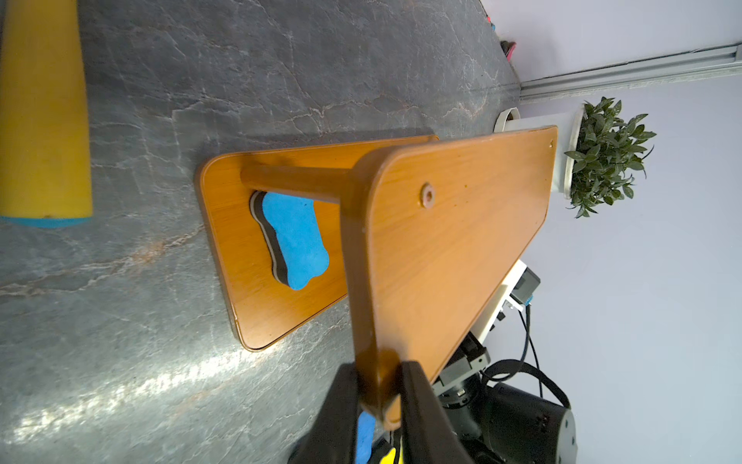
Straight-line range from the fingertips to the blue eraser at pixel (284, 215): 112 mm.
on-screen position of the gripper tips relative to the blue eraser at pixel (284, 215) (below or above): Below.
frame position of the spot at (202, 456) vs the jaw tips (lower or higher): Lower.
